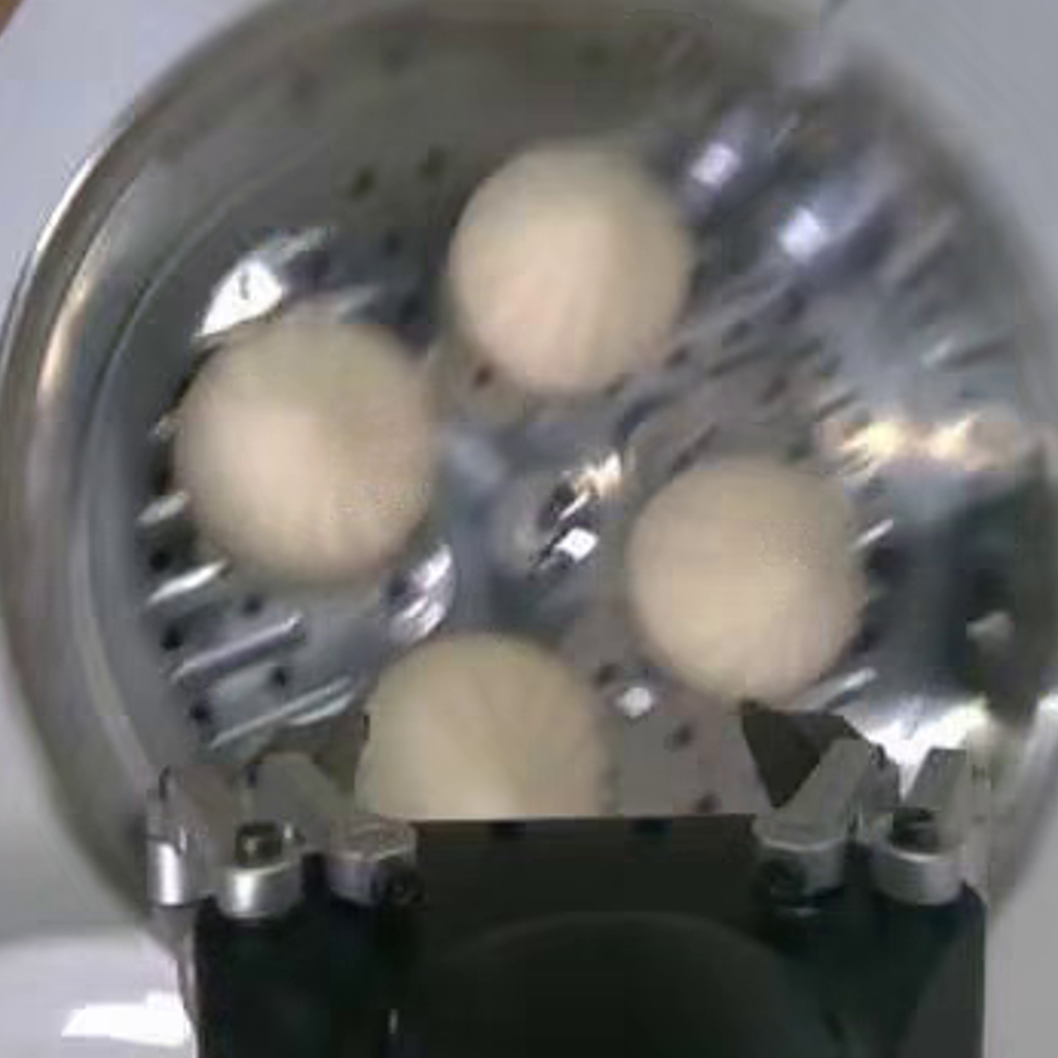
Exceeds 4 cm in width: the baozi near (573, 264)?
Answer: Yes.
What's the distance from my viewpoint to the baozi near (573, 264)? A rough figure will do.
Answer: 29 cm.
